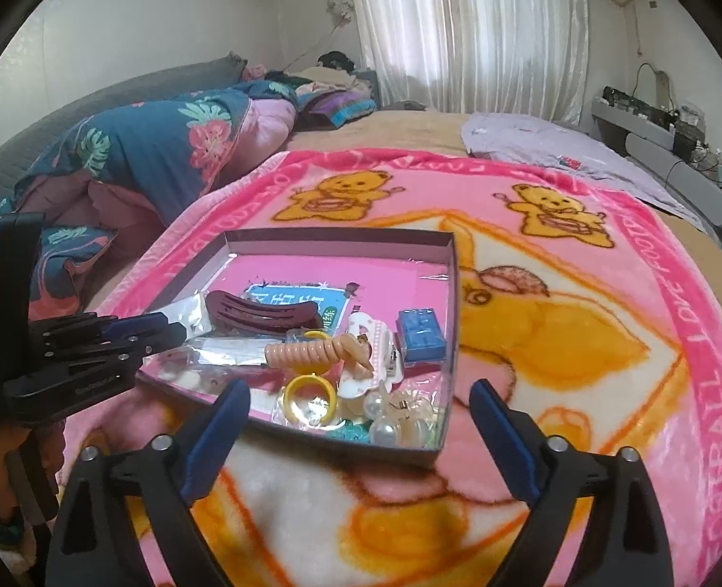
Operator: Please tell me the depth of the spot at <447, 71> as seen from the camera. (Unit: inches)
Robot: The estimated depth of the spot at <447, 71> from the camera is 73.4 in.
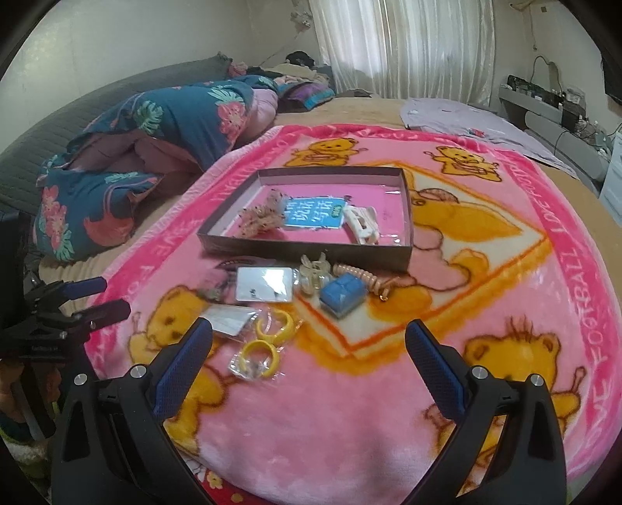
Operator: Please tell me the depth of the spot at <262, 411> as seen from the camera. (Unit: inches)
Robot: The estimated depth of the spot at <262, 411> from the camera is 6.9 in.
